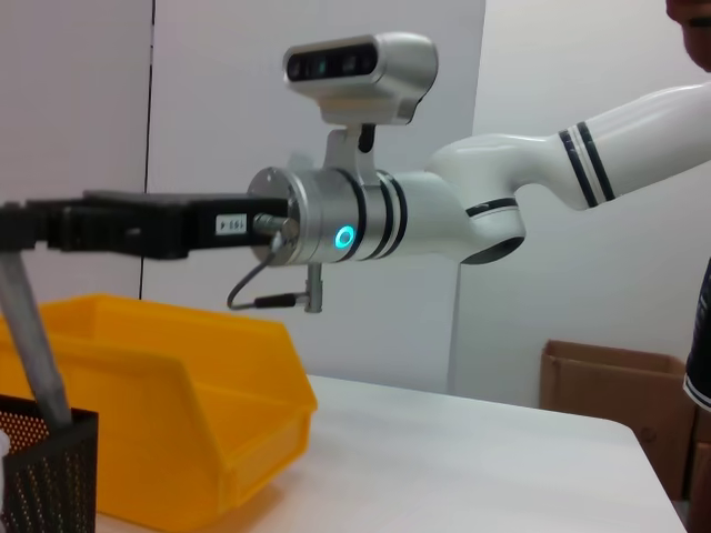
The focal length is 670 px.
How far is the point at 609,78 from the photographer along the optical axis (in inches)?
97.87

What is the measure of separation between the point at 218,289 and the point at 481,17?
1.487 ft

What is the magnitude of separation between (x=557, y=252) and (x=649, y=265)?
1.109 ft

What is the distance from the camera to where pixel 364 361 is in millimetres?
840

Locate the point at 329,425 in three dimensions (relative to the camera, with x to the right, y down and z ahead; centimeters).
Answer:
(-1.8, 15.3, 66.3)

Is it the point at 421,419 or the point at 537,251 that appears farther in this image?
the point at 537,251

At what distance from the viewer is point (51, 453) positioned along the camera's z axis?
301mm

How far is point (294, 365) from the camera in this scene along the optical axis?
1.729ft

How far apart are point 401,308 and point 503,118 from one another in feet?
6.326

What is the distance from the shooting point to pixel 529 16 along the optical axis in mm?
2511

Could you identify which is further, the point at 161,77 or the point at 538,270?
the point at 538,270

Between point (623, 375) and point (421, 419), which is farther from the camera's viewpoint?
point (623, 375)

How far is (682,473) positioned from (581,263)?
838 millimetres

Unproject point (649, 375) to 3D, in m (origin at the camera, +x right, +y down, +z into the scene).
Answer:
(1.093, 0.386, 2.480)

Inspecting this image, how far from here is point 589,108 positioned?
251.3cm

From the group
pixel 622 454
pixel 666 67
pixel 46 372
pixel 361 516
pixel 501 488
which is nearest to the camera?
pixel 46 372

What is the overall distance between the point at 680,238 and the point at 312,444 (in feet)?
7.744

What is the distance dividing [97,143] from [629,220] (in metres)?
2.283

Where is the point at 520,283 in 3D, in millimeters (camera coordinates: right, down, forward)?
(686, 56, 2700)

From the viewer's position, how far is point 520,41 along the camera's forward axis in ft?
8.282

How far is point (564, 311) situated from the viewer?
2.683 metres

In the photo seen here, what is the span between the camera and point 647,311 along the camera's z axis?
8.621 feet

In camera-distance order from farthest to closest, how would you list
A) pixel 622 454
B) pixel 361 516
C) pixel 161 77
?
pixel 161 77
pixel 622 454
pixel 361 516
